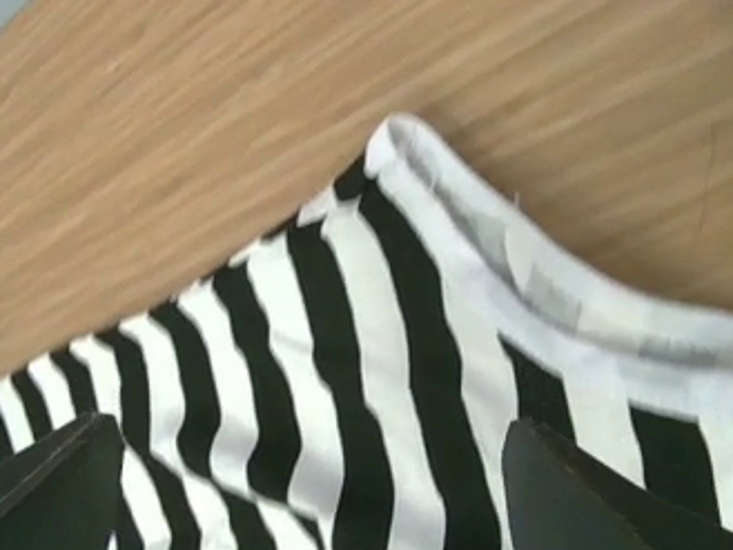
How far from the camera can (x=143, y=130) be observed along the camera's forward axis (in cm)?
37.1

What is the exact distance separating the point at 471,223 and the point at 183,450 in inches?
6.05

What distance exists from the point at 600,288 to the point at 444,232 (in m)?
0.056

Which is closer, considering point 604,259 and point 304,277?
point 604,259

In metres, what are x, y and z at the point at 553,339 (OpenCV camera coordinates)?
(0.055, 0.019, 0.260)

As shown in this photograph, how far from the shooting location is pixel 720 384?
0.745 feet

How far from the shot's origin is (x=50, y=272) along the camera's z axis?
41.0 cm

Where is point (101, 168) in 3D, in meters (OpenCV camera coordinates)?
(-0.118, -0.047, 0.387)

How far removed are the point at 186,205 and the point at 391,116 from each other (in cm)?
11.4

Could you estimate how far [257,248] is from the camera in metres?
0.326

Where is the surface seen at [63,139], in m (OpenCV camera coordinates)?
(-0.140, -0.063, 0.401)

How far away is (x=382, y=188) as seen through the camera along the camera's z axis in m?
0.286

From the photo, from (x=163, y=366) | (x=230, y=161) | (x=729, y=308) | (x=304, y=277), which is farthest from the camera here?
(x=163, y=366)

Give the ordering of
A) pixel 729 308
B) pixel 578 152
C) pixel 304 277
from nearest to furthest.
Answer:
pixel 729 308 < pixel 578 152 < pixel 304 277

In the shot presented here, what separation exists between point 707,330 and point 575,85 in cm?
8.2

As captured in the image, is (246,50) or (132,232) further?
(132,232)

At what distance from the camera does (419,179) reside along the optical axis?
11.03 inches

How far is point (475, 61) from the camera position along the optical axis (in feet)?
0.931

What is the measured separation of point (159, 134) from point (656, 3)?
20.3 centimetres

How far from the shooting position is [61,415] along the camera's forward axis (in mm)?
410

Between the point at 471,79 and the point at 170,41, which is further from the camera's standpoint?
the point at 170,41

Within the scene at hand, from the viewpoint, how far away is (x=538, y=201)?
27.3 centimetres

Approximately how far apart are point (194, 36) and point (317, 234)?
0.104m
